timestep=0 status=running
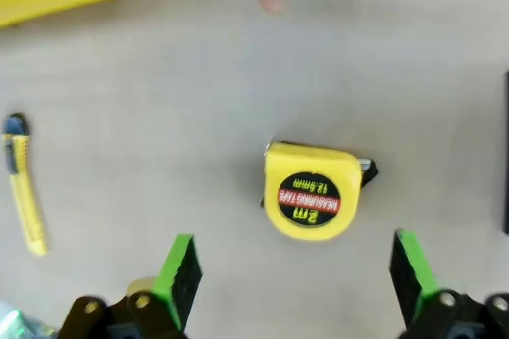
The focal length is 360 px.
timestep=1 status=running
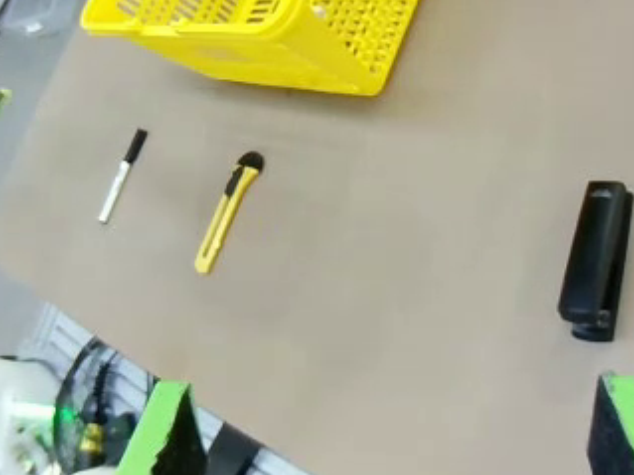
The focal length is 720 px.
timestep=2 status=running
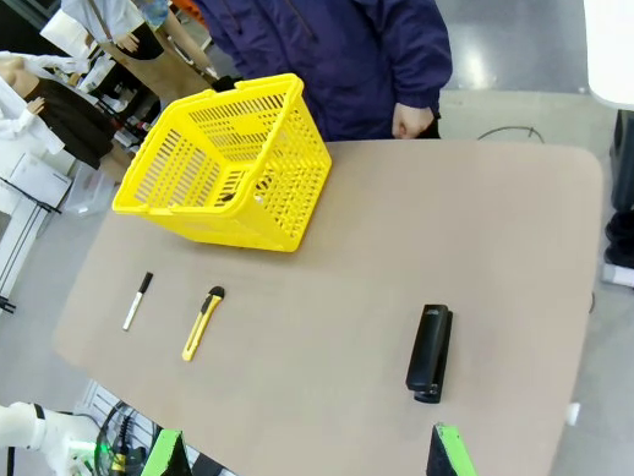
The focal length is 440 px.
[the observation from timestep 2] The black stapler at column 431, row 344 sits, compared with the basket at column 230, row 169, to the right in the photo.
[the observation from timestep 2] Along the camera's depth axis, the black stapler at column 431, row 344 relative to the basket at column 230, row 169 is closer.
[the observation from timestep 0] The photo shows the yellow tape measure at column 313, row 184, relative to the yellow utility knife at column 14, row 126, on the right.
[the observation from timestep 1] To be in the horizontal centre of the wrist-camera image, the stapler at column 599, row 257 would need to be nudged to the left.
